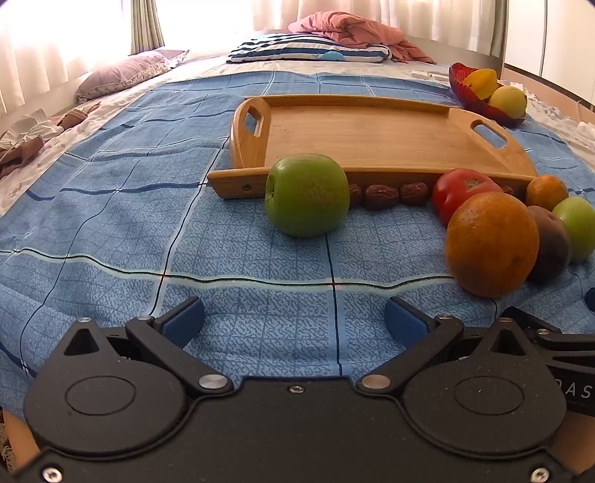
(1) Give the range difference of the pink blanket at (x=345, y=29) relative to the green apple at (x=306, y=195).
Solution: approx. 0.758 m
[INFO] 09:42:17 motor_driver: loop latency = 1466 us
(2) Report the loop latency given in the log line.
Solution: 1466 us
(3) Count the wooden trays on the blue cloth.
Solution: One wooden tray.
(4) Depth to the empty wooden tray at (x=372, y=137), please.
Solution: approx. 0.311 m
(5) Work out which of point (x=323, y=58) and point (x=338, y=153) is closer to the camera.
Solution: point (x=338, y=153)
(6) Is point (x=267, y=281) more distant from the camera than 0.4 m? (yes/no)
Solution: no
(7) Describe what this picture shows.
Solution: A black two-fingered gripper faces an assortment of fruit and a serving board laid out on a blue checked cloth, with bedding and bright curtains behind.
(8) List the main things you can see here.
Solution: A tray, assorted fruit, a red bowl, a blue checked cloth, pillows, a pink blanket, curtains and a black gripper.
